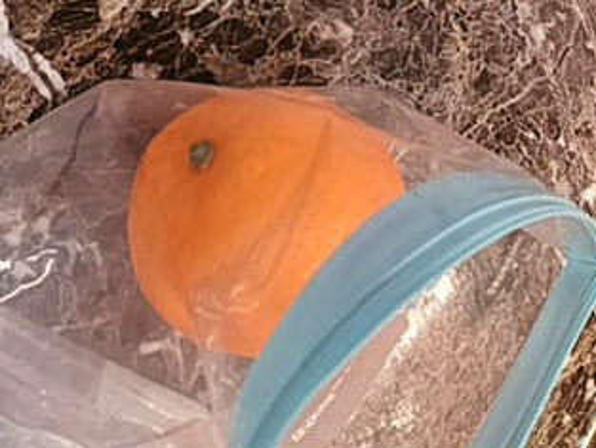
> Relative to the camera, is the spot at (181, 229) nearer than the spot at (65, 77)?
yes
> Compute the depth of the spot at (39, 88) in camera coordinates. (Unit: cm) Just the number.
20
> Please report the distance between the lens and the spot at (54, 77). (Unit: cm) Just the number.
20
